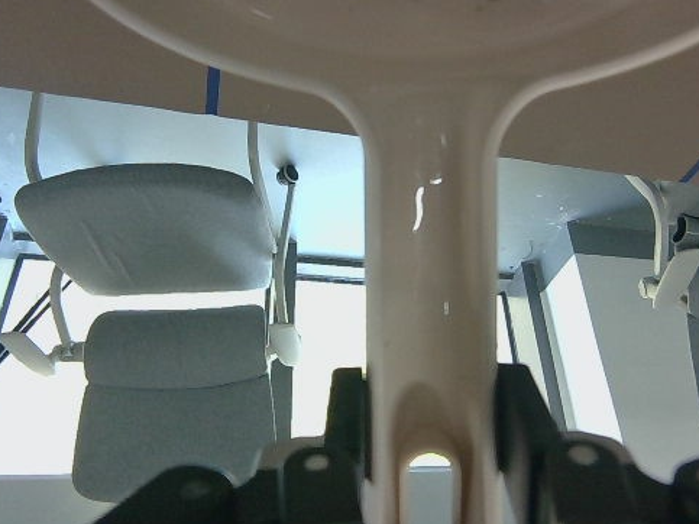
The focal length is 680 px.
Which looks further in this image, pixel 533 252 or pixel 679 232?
pixel 533 252

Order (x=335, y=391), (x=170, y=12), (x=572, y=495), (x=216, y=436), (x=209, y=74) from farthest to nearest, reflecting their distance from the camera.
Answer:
(x=216, y=436) > (x=209, y=74) > (x=170, y=12) > (x=335, y=391) > (x=572, y=495)

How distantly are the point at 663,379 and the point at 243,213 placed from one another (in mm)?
1276

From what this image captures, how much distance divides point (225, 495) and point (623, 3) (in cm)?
16.4

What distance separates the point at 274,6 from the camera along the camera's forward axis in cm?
18.8

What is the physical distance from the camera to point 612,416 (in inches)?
71.17

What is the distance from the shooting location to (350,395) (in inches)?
5.34

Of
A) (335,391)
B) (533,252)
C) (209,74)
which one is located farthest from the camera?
(533,252)

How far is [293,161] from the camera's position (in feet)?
5.86

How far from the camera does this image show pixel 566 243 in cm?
208.6

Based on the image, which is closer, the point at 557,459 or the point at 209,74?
the point at 557,459

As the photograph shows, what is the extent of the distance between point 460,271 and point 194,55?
0.270ft

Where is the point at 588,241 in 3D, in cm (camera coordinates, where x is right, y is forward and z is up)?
(74.0, 206.3, 6.5)

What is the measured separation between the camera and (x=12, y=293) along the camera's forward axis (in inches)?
81.86

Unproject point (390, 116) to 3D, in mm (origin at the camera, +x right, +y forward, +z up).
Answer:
(9, 152, 33)

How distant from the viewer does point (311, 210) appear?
198.3 centimetres

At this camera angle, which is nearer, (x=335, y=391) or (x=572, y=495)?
(x=572, y=495)

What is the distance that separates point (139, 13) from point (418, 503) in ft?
0.43

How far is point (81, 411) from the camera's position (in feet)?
5.03

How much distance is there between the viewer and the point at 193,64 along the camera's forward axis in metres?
0.55

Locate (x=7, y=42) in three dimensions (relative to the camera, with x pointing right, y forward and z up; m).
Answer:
(-0.262, 0.524, 0.169)

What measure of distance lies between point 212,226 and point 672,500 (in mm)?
1299

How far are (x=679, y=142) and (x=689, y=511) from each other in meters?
0.62
